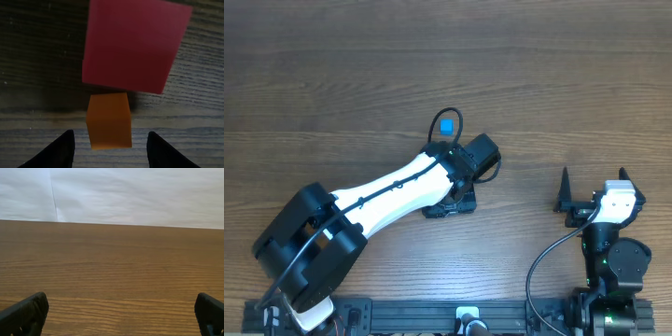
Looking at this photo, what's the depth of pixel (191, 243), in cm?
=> It's 52.3cm away.
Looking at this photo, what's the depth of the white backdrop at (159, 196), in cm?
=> It's 56.5cm away.
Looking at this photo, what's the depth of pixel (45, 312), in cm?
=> It's 9.9cm away.
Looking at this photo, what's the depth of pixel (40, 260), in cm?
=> It's 41.9cm away.
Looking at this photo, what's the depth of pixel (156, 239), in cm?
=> It's 53.9cm away.
